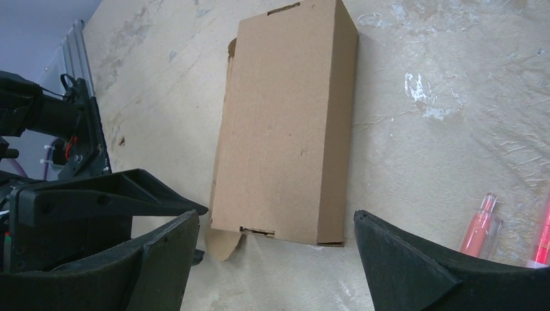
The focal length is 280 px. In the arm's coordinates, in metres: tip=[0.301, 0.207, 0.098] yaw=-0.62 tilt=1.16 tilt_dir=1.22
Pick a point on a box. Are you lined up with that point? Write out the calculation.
Box: at (281, 165)
Where the gripper would land if it went straight down: (306, 213)
Offset right in the picture ≈ -0.017 m
Offset up in the picture ≈ 0.033 m
Picture right, in the arm's axes = (cos(yaw), sin(yaw)) = (cos(-0.62), sin(-0.62)) = (0.814, -0.581)
Picture up, in the arm's axes = (-sin(yaw), cos(yaw)) = (0.581, 0.814)
Move = offset right * picture right + offset up * picture up = -0.017 * (0.814, -0.581) + 0.033 * (0.581, 0.814) = (0.005, 0.037) m
Goal = tip + move = (0.301, 0.207) + (0.005, 0.037) = (0.306, 0.244) m
Length of the move = sqrt(0.005^2 + 0.037^2) = 0.037 m
Lined up (within 0.02 m)? 0.037 >= 0.02, so no
